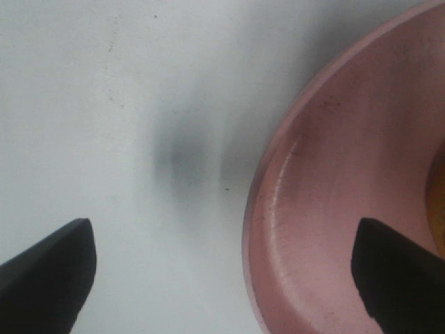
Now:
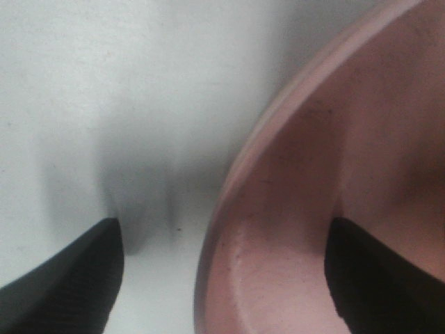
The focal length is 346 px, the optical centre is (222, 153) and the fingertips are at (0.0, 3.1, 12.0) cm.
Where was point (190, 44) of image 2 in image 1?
[247, 58]
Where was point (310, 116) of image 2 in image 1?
[325, 107]
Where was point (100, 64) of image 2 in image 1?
[186, 68]
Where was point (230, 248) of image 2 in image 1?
[267, 198]
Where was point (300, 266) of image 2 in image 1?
[314, 222]
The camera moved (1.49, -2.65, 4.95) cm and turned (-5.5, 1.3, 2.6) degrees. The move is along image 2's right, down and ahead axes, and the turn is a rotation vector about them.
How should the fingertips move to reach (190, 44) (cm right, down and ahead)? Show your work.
Same point in image 1: (247, 58)
Lens distortion: small
With the camera's turn undone = (247, 58) rotated by (5.5, -1.3, -2.6) degrees = (235, 20)
Disparity in x = 235 - 190 = 45 px
Pixels from centre = 235 - 222 = 13 px
Depth = (focal length * move right - pixels from centre * move ahead) / disparity = (346 * 1.49 - 13 * 4.95) / 45 = (515.54 - 64.35) / 45 = 451.19 / 45 = 10.0 cm
Right of the camera = (x - centre x) * depth / focal length = (190 - 222) * 10.0 / 346 = -0.9 cm
Down from the camera = (y - centre y) * depth / focal length = (44 - 153) * 10.0 / 346 = -3.2 cm
From the fingertips = (right, down, depth) - fingertips = (-0.9, -3.2, 10.0) - (0.0, 3.1, 12.0) = (-0.9, -6.3, -2.0) cm
Between the fingers? no
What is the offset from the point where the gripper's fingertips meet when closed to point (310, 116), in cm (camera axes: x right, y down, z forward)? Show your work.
Same point in image 1: (325, 107)
Lens distortion: small
With the camera's turn undone = (325, 107) rotated by (5.5, -1.3, -2.6) degrees = (315, 69)
Disparity in y = 69 - 116 = -47 px
Pixels from centre = 69 - 153 = -84 px
Depth = (focal length * move down - pixels from centre * move ahead) / disparity = (346 * (-2.65) - (-84) * 4.95) / (-47) = (-916.9 - (-415.8)) / (-47) = -501.1 / (-47) = 10.7 cm
Right of the camera = (x - centre x) * depth / focal length = (310 - 222) * 10.7 / 346 = 2.7 cm
Down from the camera = (y - centre y) * depth / focal length = (116 - 153) * 10.7 / 346 = -1.1 cm
From the fingertips = (right, down, depth) - fingertips = (2.7, -1.1, 10.7) - (0.0, 3.1, 12.0) = (2.7, -4.2, -1.3) cm
Between the fingers? no
